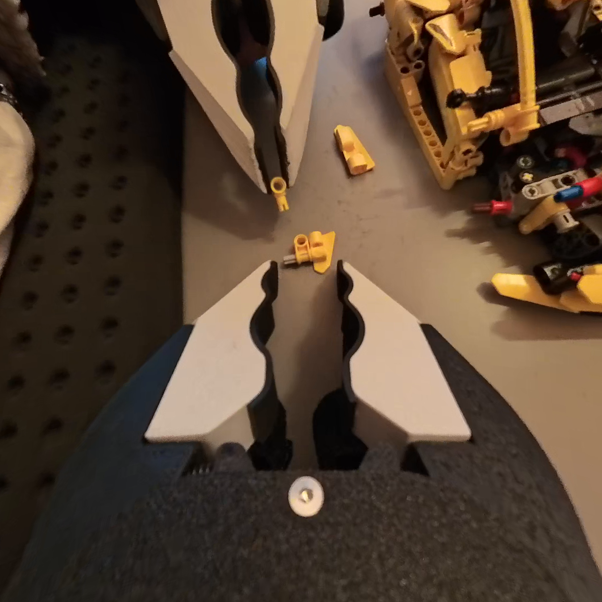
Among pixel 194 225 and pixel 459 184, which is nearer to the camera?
pixel 459 184

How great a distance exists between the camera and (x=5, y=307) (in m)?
0.159

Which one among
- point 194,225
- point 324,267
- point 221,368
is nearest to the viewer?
point 221,368

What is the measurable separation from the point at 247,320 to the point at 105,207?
131 mm

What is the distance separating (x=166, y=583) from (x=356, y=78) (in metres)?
0.247

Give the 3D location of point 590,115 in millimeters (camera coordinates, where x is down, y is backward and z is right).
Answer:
(-76, -113, 119)

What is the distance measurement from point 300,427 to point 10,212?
18.7cm

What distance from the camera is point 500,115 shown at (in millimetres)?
118

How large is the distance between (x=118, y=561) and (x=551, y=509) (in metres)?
0.071

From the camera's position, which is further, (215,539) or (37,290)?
(37,290)

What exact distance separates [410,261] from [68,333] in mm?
177

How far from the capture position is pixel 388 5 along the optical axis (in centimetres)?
15.9

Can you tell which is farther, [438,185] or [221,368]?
[438,185]

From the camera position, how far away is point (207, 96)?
0.400 ft

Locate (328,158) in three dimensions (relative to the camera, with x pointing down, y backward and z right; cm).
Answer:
(-8.9, -17.8, 1.8)

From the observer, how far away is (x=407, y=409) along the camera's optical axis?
0.222 ft

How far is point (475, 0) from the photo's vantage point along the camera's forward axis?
0.132 m

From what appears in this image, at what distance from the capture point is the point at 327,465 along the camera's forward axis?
5.22 inches

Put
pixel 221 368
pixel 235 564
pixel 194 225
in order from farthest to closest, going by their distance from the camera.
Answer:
pixel 194 225, pixel 221 368, pixel 235 564

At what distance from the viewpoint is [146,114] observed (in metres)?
0.187

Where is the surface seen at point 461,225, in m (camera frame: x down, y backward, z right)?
(-0.041, -0.153, 0.087)

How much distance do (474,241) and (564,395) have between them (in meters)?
0.081

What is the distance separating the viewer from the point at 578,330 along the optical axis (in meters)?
0.130
